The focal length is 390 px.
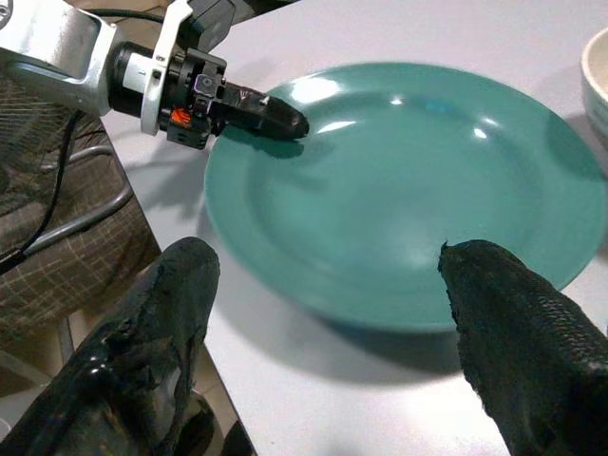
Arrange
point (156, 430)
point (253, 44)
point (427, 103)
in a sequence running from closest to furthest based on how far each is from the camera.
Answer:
point (156, 430), point (427, 103), point (253, 44)

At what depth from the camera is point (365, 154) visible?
0.903 feet

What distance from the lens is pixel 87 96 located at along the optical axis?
238mm

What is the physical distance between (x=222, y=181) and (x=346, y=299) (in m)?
0.11

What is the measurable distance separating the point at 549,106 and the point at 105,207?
654mm

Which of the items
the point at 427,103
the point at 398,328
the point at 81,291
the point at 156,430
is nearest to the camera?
the point at 156,430

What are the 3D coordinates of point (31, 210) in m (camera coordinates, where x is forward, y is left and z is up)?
(0.710, 0.498, 0.023)

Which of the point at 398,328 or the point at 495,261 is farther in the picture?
the point at 398,328

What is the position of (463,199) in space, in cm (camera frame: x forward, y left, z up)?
(24.1, -10.0, 1.5)

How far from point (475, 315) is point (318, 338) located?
138 millimetres

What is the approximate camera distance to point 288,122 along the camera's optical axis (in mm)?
268

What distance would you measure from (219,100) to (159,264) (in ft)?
0.64

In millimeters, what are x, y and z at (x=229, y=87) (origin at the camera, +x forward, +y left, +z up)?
(254, 48, 89)

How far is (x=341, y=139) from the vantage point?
11.26 inches

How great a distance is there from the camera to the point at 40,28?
0.22m

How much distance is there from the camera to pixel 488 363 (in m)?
0.08

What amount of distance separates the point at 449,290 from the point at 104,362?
79 mm

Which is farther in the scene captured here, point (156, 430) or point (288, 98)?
point (288, 98)

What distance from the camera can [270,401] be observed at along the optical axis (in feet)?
0.65

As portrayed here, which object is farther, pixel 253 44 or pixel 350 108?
pixel 253 44

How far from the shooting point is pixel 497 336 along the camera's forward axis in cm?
7.5

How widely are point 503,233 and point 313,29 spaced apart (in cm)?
33.9

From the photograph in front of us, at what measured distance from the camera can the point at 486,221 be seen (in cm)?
22.8
